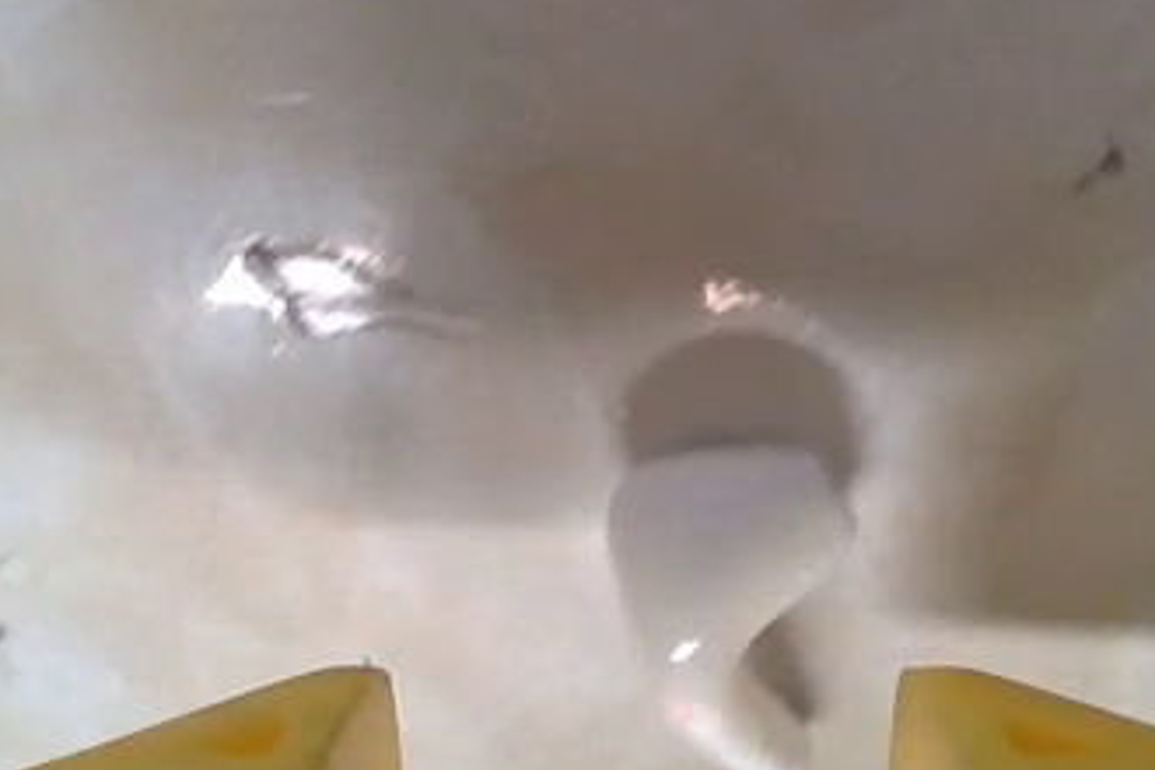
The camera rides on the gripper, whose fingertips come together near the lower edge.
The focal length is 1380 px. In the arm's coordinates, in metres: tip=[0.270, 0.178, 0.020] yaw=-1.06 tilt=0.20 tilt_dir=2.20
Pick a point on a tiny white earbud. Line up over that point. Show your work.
Tiny white earbud: pixel (715, 586)
Spot straight below the gripper: (669, 643)
Error right in the image ~ 0.003 m
Error up in the image ~ 0.006 m
Image right, in the arm's axes = (cos(yaw), sin(yaw)) = (cos(-1.06), sin(-1.06)) = (0.489, -0.872)
Image up, in the arm's axes = (-sin(yaw), cos(yaw)) = (0.872, 0.489)
Move = error right * image right + error up * image up = 0.003 * (0.489, -0.872) + 0.006 * (0.872, 0.489) = (0.007, 0.000) m
New position = tip + move = (0.270, 0.178) + (0.007, 0.000) = (0.277, 0.178) m
Length of the move = sqrt(0.007**2 + 0.000**2) = 0.007 m
Lined up before the move (within 0.02 m)? 0.007 < 0.02, so yes
